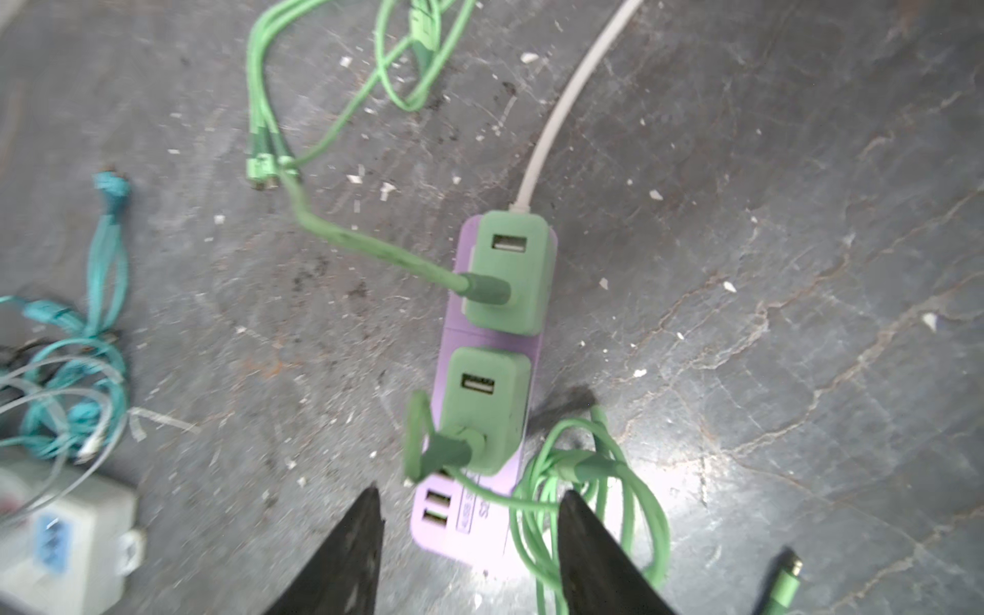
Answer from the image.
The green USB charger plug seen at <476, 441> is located 2.2 centimeters from the end effector's fingertips.
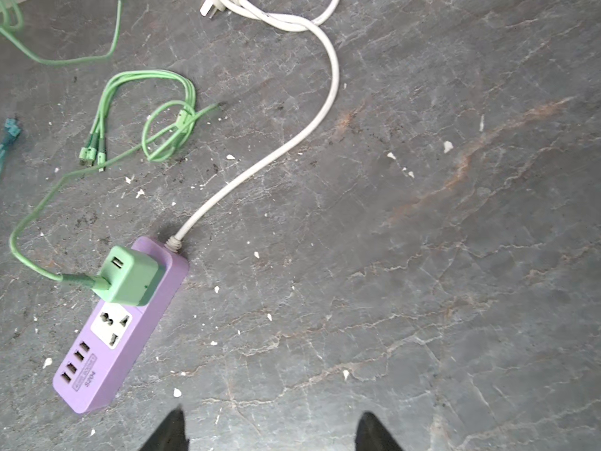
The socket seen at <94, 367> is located 25.6 centimeters from the end effector's fingertips.
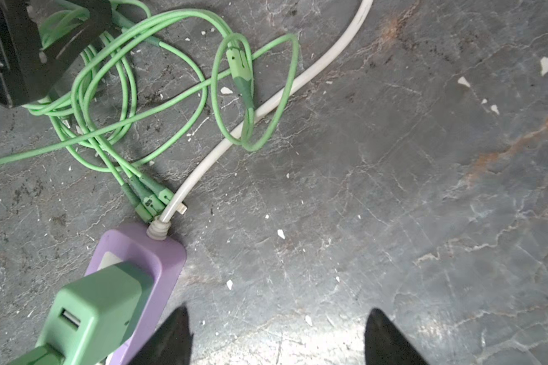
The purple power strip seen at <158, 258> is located 11.4 centimeters from the end effector's fingertips.
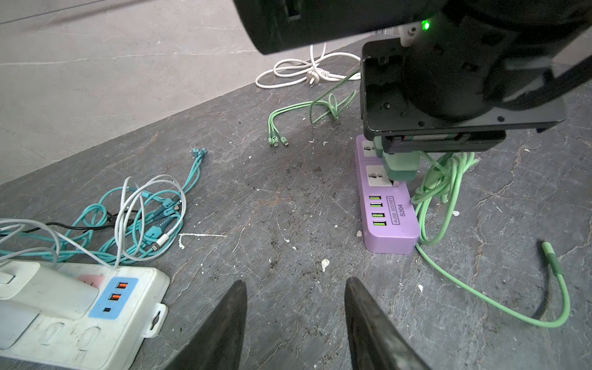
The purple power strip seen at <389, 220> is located 15.1 centimeters from the end effector's fingertips.
